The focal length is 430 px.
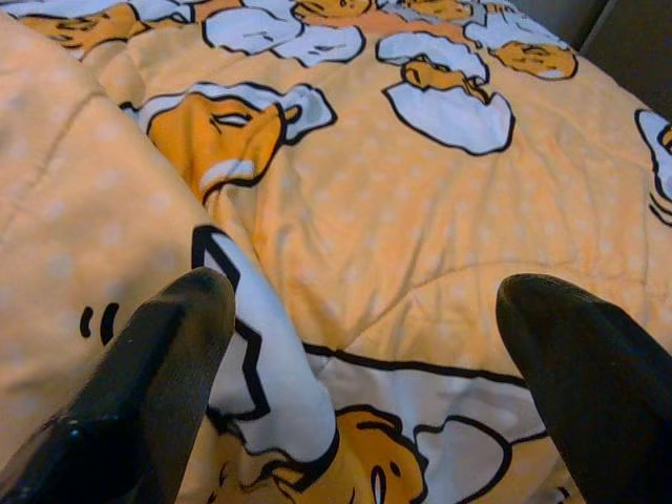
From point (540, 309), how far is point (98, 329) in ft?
0.565

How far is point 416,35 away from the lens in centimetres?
47.7

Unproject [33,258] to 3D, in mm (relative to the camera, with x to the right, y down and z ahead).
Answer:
(-130, 5, 180)

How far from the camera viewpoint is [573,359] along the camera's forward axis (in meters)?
0.077

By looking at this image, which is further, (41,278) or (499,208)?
(499,208)

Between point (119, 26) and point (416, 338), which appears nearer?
point (416, 338)

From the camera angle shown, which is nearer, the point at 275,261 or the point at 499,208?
the point at 275,261

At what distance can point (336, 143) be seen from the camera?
303 mm

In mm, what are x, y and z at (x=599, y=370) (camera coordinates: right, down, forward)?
(44, 21, 70)

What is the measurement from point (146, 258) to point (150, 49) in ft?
0.836

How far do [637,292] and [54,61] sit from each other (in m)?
0.388

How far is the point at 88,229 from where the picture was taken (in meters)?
0.182

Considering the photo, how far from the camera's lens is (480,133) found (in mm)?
346

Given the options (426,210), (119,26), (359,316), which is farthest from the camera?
(119,26)

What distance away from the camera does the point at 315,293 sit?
0.226 m

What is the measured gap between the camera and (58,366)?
0.593 ft

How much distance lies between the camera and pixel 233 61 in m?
0.362

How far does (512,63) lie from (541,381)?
0.471 m

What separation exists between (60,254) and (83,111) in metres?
0.080

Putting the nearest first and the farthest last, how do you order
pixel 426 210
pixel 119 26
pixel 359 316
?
pixel 359 316
pixel 426 210
pixel 119 26

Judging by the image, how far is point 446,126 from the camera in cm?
34.5

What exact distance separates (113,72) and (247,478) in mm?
296

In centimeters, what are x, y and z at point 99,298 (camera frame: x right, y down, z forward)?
(-10.1, 2.2, 17.9)
